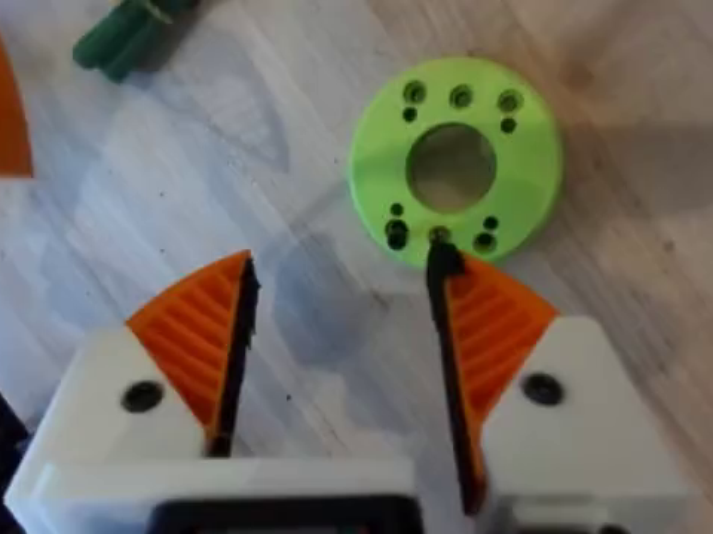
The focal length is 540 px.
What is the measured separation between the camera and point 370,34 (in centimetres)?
25.3

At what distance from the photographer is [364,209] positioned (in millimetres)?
247

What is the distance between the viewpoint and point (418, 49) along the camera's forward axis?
250mm

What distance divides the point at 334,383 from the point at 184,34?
194 millimetres

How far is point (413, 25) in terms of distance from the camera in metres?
0.249

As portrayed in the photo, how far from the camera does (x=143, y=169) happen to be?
285 mm

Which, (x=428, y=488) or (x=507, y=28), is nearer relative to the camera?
(x=507, y=28)

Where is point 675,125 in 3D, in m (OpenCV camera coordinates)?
(0.135, -0.060, 0.237)

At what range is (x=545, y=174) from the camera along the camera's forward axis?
231mm

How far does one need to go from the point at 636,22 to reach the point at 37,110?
0.983ft

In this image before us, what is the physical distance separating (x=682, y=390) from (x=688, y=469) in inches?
1.50

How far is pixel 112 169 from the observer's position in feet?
0.946

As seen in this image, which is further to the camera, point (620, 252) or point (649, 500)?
point (620, 252)

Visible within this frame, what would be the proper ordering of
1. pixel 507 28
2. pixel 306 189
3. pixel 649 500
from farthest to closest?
pixel 306 189, pixel 507 28, pixel 649 500

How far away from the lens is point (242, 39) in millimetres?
264

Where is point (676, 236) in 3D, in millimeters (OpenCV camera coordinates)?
(139, -13, 245)

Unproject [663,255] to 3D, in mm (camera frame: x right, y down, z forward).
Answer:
(135, -5, 247)

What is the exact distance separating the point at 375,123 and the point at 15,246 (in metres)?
0.224

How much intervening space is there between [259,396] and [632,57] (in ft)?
0.789

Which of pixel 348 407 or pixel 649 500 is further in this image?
pixel 348 407

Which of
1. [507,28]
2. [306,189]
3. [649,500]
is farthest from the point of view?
[306,189]

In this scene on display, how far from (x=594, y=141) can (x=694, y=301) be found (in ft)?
0.273

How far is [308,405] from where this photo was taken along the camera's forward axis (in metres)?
0.290
